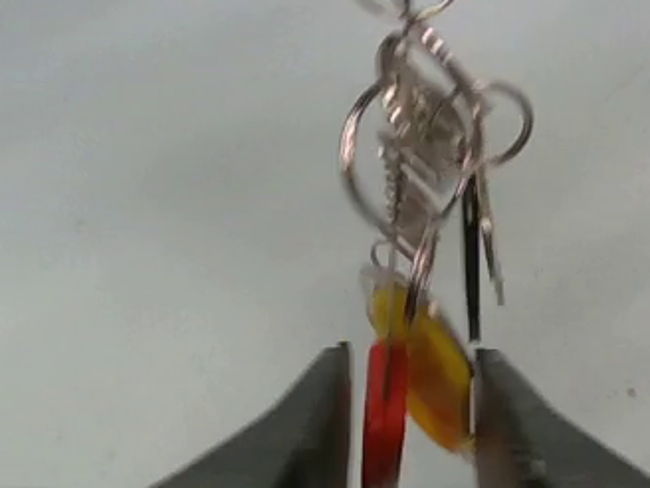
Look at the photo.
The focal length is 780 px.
Prompt: What's the distance from my viewpoint to the point at <407, 332>, in inches? Reply in plain English.
Response: Depth: 5.5 inches.

Prompt: Give the 3D distance separating the point at <553, 371> and the point at <611, 14>. Report lengths in inches. Reply in plain English.
Response: Best guess: 9.8 inches.

Prompt: If you measured straight from the point at <123, 409> to the point at <613, 342> with a ruler, what would you get, in inches? Reply in plain English.
Response: 8.3 inches or so.

Prompt: How far from the point at <228, 149> is the point at <551, 165>, in inches? Reply in plain English.
Response: It comes to 6.5 inches.

Prompt: So how much further back is the point at <551, 165> than the point at <613, 342>, then, in inches? Reply in plain English.
Response: Roughly 2.4 inches.

